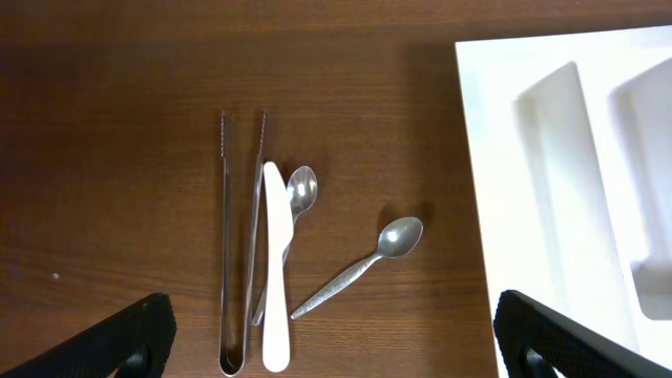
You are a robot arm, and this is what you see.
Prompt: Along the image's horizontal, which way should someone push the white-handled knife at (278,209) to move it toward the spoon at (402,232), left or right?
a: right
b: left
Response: a

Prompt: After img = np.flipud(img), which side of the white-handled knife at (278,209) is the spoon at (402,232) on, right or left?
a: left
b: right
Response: b

